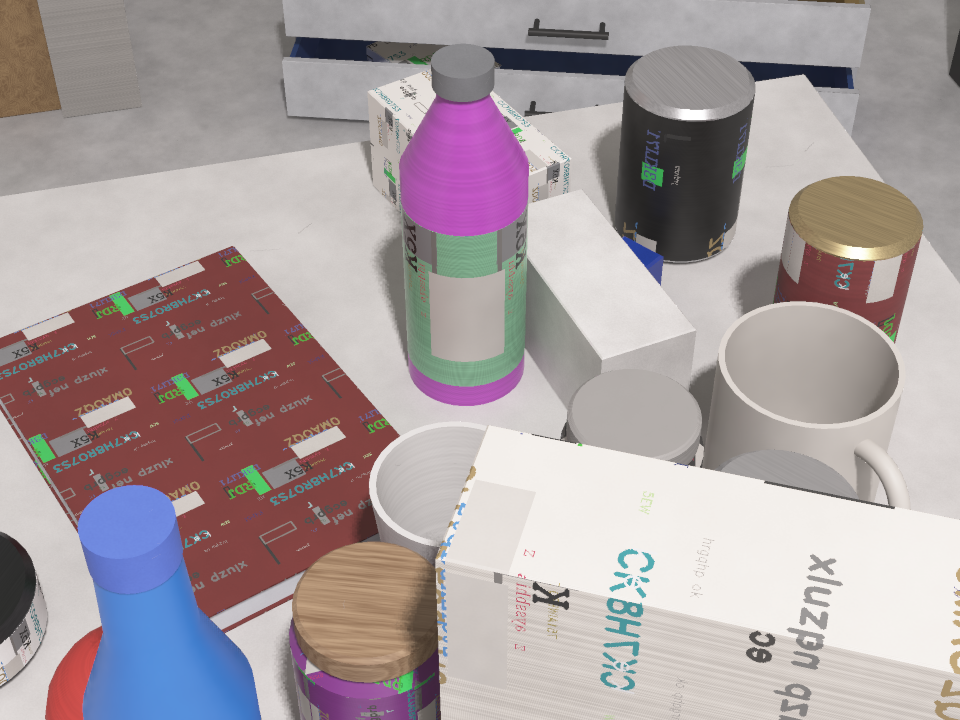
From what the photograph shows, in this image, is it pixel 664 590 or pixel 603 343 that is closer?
pixel 664 590

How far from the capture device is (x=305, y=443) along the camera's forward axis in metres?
0.799

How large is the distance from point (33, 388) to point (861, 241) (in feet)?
1.434

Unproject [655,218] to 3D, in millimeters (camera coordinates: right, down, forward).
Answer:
(103, -83, 906)

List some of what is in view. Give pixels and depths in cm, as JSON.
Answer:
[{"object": "jar", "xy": [367, 635], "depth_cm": 58.8}, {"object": "bottle", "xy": [464, 237], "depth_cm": 76.2}]

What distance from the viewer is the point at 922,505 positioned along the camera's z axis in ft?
2.592

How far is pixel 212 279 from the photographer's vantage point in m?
0.894

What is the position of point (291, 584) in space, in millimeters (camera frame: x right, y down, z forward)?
(-90, 108, 744)

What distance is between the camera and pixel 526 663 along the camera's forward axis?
505 millimetres

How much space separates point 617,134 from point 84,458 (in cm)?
42.5

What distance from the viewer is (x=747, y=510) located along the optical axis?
49.4cm

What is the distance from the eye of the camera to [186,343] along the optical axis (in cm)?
85.5

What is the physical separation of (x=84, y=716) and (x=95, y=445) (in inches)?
11.06

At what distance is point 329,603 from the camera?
599 millimetres

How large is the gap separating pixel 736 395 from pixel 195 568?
0.269m

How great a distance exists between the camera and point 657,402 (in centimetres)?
66.6

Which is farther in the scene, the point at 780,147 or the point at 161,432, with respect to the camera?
the point at 780,147

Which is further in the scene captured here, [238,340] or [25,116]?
[25,116]
